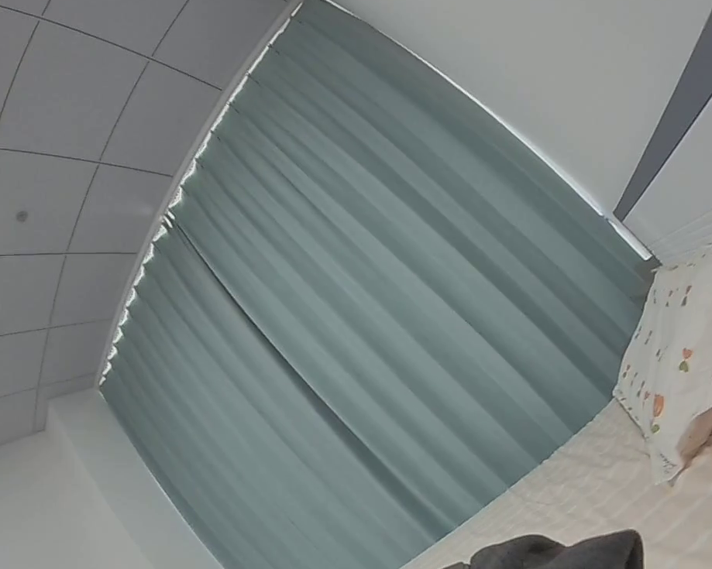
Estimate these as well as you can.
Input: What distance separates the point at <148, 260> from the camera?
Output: roughly 281.4 cm
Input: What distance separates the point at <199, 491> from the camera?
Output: roughly 264.2 cm
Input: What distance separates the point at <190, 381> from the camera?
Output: roughly 260.0 cm
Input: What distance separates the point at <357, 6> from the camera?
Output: roughly 176.0 cm
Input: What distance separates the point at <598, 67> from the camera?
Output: roughly 52.0 cm
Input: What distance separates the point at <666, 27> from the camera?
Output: roughly 30.6 cm
